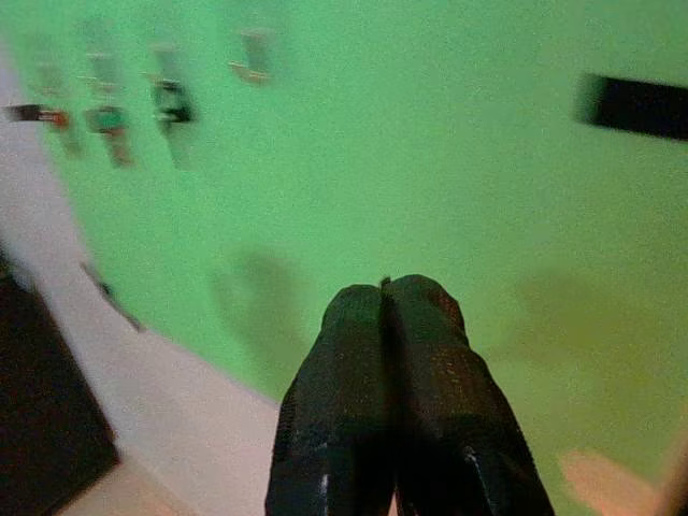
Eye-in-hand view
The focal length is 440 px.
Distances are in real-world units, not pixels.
<question>How far is pixel (669, 127) located from pixel (171, 47)? A rough figure will do. Reply in plain English.</question>
<answer>They're about 27 cm apart.</answer>
<question>Please report the distance between the lens and pixel (272, 307). A rough figure will do. Reply in plain English.</question>
<answer>Close to 35 cm.</answer>
<question>Pick the nearer of pixel (373, 382) and pixel (171, 47). Reply in plain English.</question>
<answer>Closer: pixel (373, 382)</answer>
